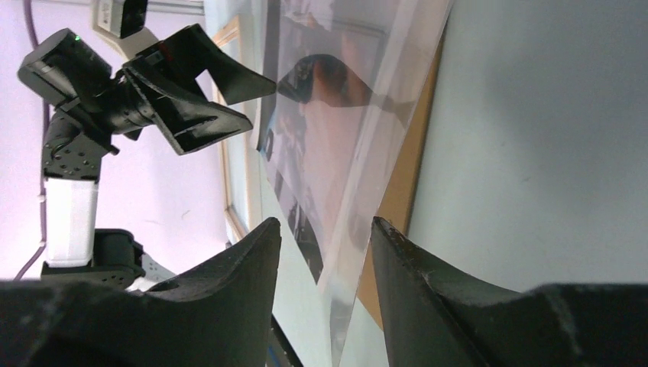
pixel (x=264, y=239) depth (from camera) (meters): 0.112
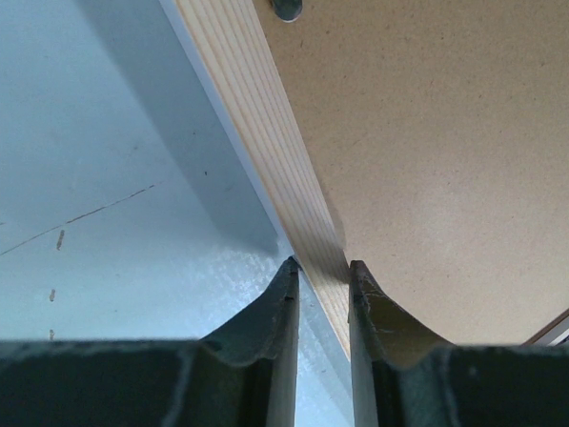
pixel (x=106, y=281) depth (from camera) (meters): 0.132
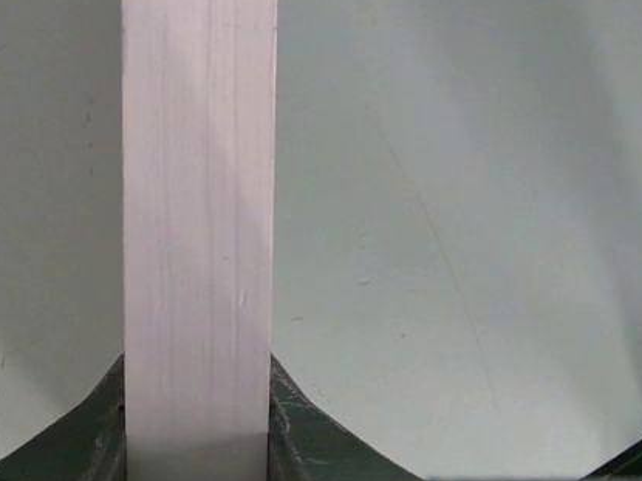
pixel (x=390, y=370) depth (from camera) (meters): 0.495
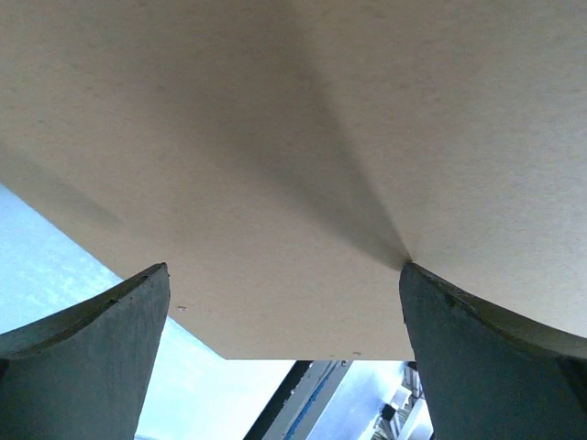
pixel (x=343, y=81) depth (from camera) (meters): 0.081
